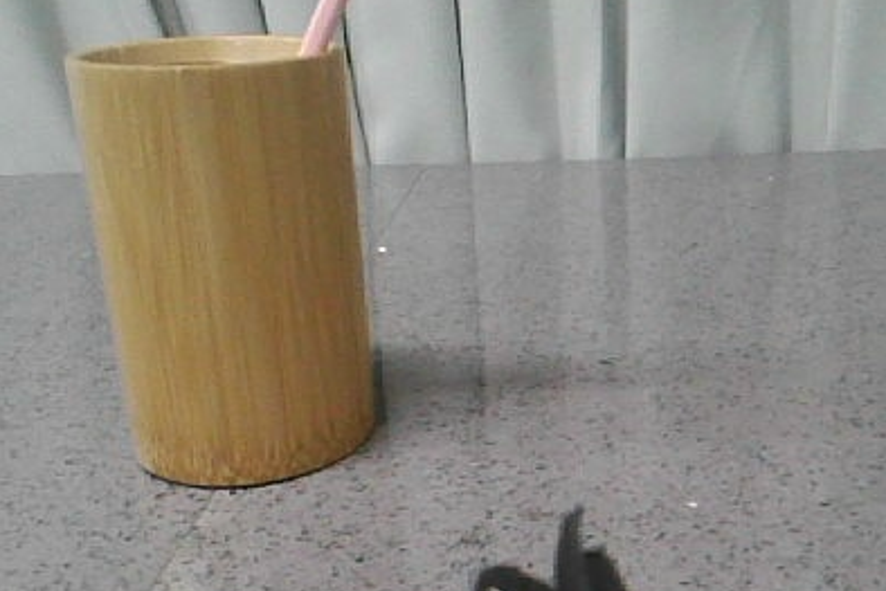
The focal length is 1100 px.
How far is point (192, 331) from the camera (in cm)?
33.1
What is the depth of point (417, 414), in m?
0.39
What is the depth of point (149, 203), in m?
0.32
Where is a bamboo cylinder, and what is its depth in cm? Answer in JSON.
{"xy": [212, 133], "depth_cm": 31.0}
